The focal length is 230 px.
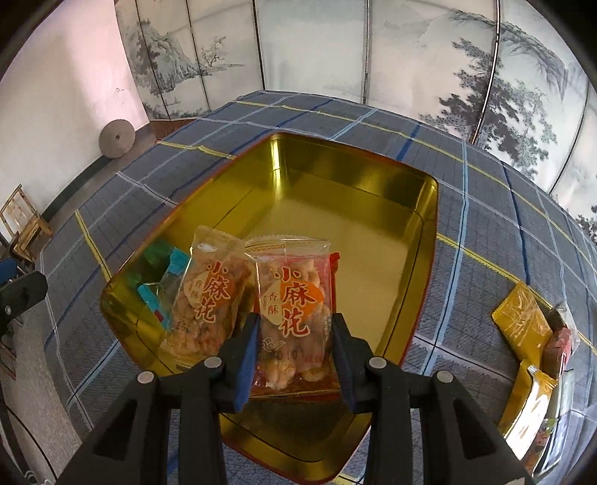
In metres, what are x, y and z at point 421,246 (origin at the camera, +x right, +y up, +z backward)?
(0.107, 0.010, -0.173)

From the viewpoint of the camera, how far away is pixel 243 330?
9.8 centimetres

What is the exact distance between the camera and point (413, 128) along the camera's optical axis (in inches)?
13.68

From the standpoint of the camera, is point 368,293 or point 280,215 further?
point 280,215

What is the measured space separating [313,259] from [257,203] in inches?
4.52

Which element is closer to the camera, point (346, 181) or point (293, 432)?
point (293, 432)

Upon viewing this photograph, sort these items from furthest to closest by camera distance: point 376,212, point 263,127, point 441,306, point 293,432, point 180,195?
1. point 263,127
2. point 180,195
3. point 376,212
4. point 441,306
5. point 293,432

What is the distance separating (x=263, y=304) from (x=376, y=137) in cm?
32.6

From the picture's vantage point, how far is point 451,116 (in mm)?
590

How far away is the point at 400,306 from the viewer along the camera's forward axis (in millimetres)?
153

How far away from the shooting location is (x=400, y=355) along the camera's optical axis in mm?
92

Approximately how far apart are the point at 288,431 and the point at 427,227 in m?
0.180

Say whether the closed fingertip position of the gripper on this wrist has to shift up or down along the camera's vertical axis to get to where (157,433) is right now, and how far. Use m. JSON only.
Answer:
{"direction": "down", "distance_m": 0.017}

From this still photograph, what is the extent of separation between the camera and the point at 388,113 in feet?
1.274

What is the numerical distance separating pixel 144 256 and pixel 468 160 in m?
0.464

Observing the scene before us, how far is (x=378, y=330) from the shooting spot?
0.145 metres

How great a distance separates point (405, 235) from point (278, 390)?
0.167 meters

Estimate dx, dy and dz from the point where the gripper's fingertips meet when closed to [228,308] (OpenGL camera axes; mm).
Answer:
(-40, 6, -2)

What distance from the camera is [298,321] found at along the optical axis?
0.355 feet

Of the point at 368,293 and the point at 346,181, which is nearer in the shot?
the point at 368,293

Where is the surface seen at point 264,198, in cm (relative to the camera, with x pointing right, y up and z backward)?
(-3.0, 6.1, -22.7)

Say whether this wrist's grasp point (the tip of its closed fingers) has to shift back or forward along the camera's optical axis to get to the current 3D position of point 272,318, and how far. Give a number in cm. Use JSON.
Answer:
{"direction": "back", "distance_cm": 2.0}

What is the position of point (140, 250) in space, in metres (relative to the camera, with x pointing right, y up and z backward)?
(-0.109, 0.006, -0.136)

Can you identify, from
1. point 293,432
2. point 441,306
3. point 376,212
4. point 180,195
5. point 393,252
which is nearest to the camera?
point 293,432

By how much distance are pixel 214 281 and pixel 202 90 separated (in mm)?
1511

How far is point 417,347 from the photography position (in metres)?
0.135

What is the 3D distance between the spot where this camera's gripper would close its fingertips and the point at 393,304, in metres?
0.076
